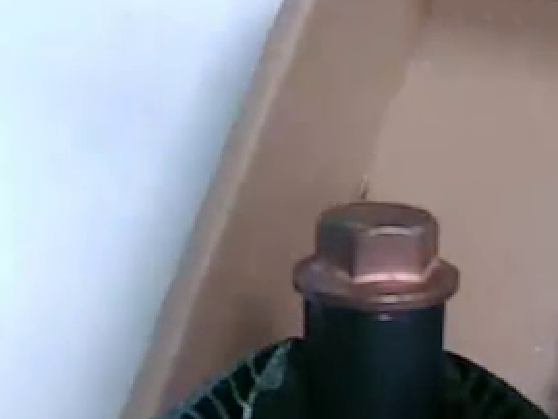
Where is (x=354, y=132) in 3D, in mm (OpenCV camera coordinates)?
(15, -15, 172)

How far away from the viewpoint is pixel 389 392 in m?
0.117

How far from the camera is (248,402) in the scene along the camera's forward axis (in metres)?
0.115

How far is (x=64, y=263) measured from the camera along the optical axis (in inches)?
7.83

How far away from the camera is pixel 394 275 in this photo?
0.117 metres

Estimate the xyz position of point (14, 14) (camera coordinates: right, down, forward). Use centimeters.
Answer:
(-6.6, -4.9, 23.4)

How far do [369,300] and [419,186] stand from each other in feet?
0.233

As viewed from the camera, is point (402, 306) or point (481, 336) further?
point (481, 336)

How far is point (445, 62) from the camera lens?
0.628ft

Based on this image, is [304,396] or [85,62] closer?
[304,396]

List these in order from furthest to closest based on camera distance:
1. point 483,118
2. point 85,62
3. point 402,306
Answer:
point 85,62, point 483,118, point 402,306

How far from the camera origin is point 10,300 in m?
0.198

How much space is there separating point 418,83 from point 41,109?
9.1 cm

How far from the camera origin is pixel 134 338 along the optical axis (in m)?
0.186

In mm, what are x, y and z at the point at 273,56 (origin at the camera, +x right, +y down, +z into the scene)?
(-1, -24, 142)

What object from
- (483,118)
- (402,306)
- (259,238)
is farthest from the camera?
(483,118)

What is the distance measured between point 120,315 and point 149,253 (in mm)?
15

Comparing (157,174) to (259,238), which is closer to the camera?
(259,238)

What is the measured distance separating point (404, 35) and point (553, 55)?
0.033 m

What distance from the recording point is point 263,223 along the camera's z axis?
0.145 meters

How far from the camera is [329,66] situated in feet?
0.508

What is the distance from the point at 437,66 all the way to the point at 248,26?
0.049m
